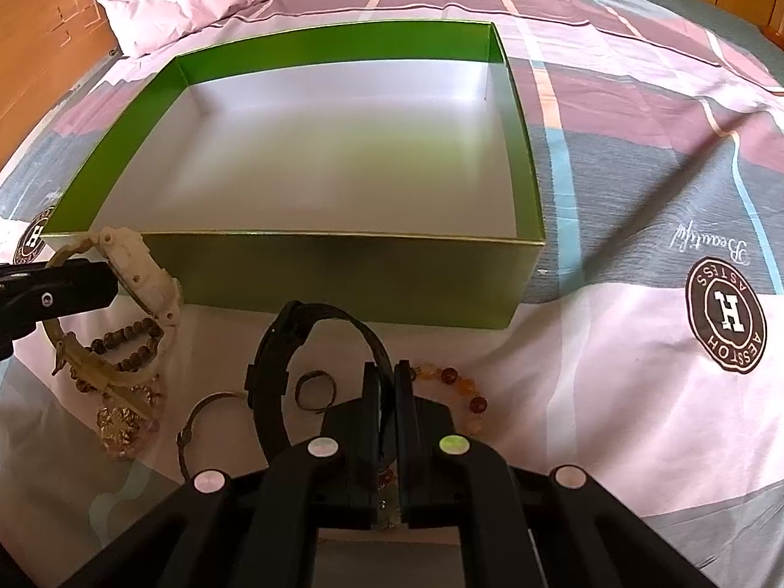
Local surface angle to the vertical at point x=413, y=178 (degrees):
89
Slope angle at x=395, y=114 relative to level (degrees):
0
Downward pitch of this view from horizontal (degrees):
62
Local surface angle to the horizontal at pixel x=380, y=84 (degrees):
87
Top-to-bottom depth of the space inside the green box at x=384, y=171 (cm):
7.0
